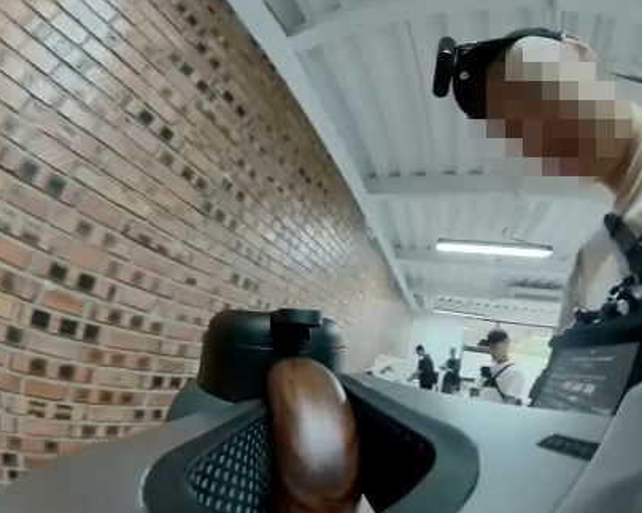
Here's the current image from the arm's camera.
viewer distance to the brown wooden handle @ x=312, y=470 ... 68 mm.
viewer distance to pixel x=88, y=318 ... 449 mm.
viewer distance to pixel x=332, y=300 ... 1735 mm.
viewer distance to pixel x=91, y=177 ... 436 mm.
viewer distance to pixel x=391, y=59 ... 1227 mm.
